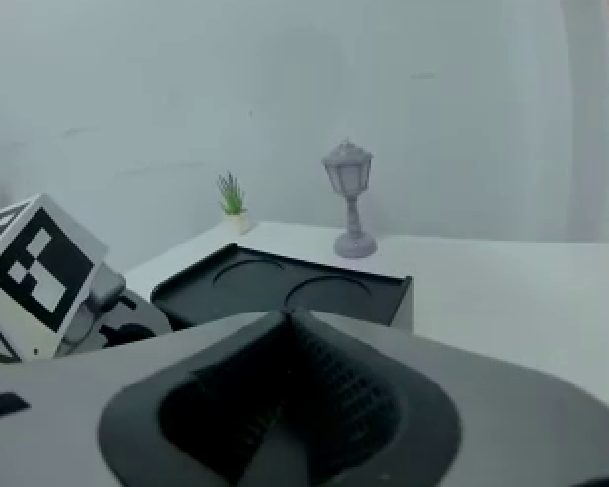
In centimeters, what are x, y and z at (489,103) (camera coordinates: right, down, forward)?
(61.9, -42.1, 81.6)

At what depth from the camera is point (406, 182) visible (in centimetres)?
92.5

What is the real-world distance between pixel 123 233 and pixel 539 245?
1235mm

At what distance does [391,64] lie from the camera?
2.504ft

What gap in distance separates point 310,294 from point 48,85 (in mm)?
1185

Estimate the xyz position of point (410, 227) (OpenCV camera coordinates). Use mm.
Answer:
(359, -44, 994)

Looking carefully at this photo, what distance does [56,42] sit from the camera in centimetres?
69.1

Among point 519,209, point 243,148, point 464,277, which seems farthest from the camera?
point 519,209

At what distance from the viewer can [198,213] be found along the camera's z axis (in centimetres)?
97.1

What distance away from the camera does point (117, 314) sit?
223 mm

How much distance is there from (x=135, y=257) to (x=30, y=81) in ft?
2.621

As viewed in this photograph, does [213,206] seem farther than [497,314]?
Yes

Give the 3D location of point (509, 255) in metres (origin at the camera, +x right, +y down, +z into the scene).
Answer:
(0.385, 0.040, 0.520)

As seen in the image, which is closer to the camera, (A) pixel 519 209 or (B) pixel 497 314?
(B) pixel 497 314

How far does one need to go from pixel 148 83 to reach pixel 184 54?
15.5 cm

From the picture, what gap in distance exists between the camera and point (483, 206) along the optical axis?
0.970 meters

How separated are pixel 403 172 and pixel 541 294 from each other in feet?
1.964

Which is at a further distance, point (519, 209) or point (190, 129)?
point (519, 209)

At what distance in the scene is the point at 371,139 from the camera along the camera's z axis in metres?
0.863

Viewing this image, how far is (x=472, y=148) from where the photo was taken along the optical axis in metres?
0.881

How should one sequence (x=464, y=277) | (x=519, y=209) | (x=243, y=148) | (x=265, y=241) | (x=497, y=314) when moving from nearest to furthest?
(x=497, y=314) → (x=464, y=277) → (x=265, y=241) → (x=243, y=148) → (x=519, y=209)

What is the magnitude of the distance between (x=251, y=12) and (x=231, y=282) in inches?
30.95

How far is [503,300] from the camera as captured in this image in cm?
41.4
